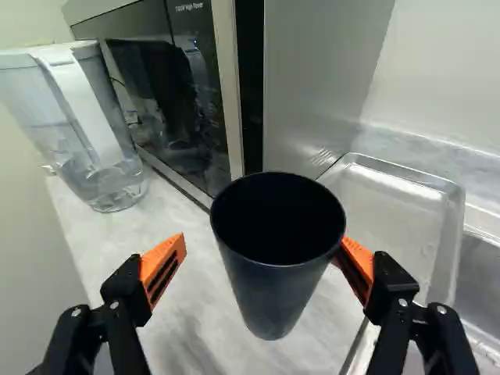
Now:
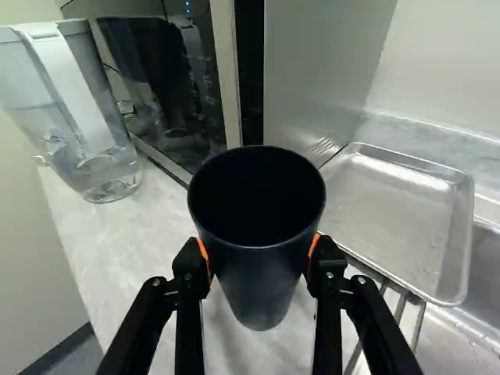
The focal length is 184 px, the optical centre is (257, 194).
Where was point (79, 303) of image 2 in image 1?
hidden
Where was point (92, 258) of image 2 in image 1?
[100, 266]
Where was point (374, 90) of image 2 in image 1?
[369, 103]
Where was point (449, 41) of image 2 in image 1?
[440, 58]
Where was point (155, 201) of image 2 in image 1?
[160, 210]
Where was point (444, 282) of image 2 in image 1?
[433, 289]
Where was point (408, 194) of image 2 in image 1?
[402, 203]
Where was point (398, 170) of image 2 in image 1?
[392, 180]
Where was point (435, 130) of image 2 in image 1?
[428, 141]
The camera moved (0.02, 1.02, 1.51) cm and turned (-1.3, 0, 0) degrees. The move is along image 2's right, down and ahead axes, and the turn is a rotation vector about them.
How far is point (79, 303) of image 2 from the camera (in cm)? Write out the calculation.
In image 1: hidden, so can't triangulate
Estimated depth ~ 74.8 cm
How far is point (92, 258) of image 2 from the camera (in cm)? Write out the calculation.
In image 1: (100, 266)
Lens distortion: small
Without the rotation = (100, 266) rotated by (1.3, 0, 0) degrees = (101, 261)
Shift in x = 101 - 92 = 9 px, too small to triangulate
Estimated depth ~ 25.3 cm
